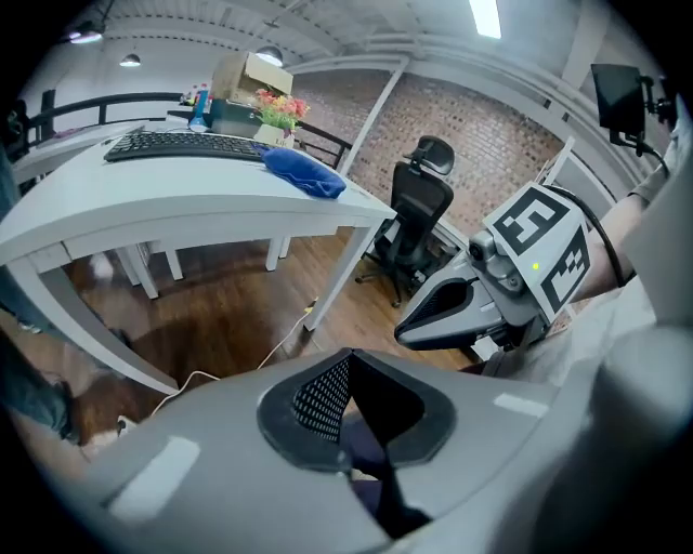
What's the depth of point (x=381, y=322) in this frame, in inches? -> roughly 45.7 in
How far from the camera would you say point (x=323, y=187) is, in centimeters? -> roughly 25.8 cm
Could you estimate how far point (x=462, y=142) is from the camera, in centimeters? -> roughly 131.5 cm
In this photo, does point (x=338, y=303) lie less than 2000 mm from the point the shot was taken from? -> yep
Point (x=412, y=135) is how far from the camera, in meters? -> roughly 1.636 m
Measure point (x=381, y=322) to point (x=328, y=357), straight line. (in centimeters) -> roughly 114.1 cm
